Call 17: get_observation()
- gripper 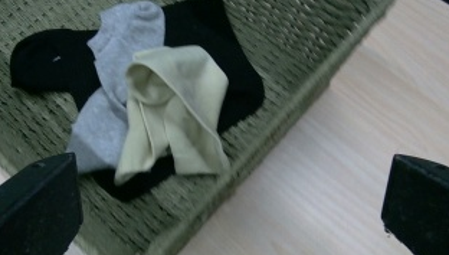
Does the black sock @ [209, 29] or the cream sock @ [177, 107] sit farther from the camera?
the black sock
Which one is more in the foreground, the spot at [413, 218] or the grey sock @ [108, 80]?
the spot at [413, 218]
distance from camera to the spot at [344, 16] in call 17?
26.3 cm
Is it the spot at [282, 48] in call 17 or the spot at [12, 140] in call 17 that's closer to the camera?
the spot at [12, 140] in call 17
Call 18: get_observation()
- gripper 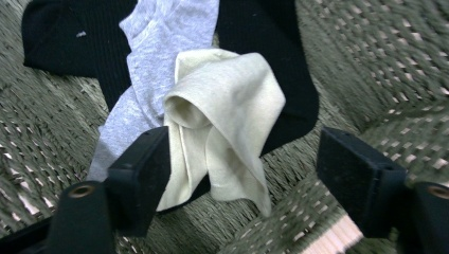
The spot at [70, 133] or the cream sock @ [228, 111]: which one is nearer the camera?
the cream sock @ [228, 111]
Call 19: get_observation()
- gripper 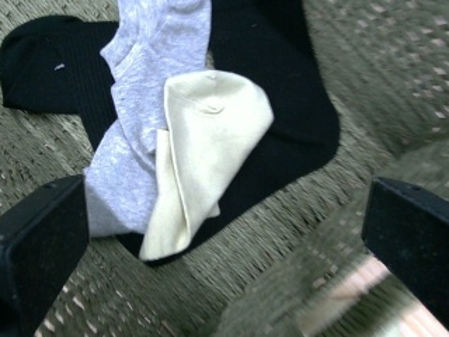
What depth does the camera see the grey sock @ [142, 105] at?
19.8 cm
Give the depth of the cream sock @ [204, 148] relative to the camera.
20.5 cm
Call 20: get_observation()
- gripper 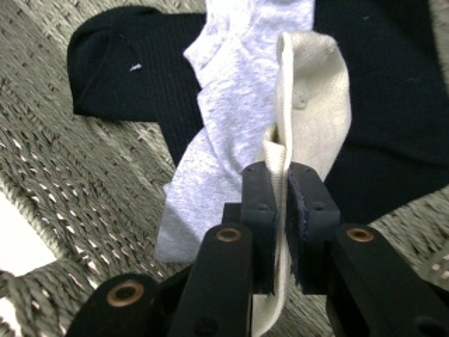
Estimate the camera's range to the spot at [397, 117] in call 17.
32.4 cm
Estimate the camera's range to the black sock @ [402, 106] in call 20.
17.5 cm
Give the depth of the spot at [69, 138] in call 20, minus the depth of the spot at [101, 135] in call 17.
-4.6 cm
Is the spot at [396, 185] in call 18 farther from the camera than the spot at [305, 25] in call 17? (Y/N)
N
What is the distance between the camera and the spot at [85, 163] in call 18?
19.9 cm
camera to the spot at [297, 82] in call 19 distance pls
22.5 cm
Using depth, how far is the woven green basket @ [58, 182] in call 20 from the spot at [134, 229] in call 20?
5.7 cm
